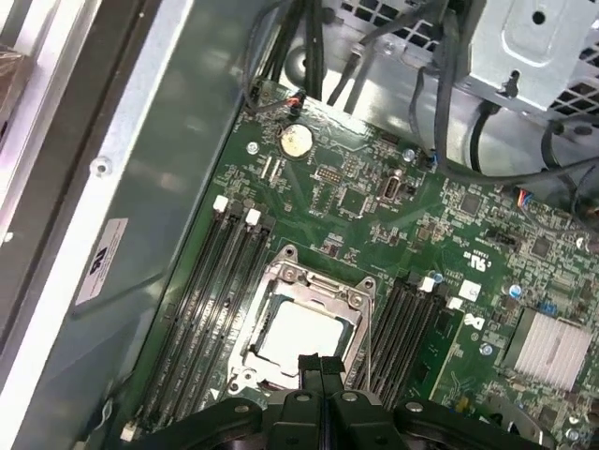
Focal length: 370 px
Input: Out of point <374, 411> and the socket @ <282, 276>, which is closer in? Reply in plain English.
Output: From the camera's viewpoint, the closer of point <374, 411> and the socket @ <282, 276> is point <374, 411>.
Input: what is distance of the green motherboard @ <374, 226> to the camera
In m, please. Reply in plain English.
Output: The z-distance from the camera to the green motherboard @ <374, 226> is 0.244 meters.
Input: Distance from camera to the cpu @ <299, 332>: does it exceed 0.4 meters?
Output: No
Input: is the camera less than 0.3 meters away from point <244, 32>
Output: Yes
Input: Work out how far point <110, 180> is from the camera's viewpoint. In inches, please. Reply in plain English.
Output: In this image, the depth of point <110, 180> is roughly 3.4 inches.
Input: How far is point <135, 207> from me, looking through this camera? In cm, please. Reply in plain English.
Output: Along the camera's viewing axis, point <135, 207> is 13.5 centimeters out.
